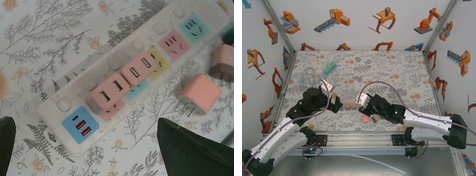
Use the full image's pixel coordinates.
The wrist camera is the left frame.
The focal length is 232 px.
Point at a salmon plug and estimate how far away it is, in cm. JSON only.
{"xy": [200, 95], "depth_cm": 30.9}
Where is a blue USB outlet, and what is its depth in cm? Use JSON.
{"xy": [81, 125], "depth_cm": 27.8}
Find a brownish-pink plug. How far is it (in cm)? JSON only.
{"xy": [227, 63], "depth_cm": 32.4}
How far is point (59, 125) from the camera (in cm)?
27.4
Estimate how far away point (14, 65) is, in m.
0.31
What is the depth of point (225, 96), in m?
0.34
